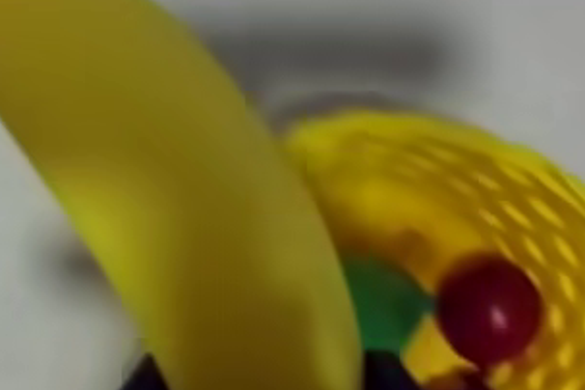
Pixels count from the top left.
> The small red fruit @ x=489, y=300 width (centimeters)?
4.4 centimeters
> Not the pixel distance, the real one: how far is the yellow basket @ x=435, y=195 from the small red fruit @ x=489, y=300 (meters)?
0.050 meters
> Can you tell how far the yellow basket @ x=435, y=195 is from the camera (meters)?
0.315 meters
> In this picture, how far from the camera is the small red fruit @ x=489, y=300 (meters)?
0.308 meters
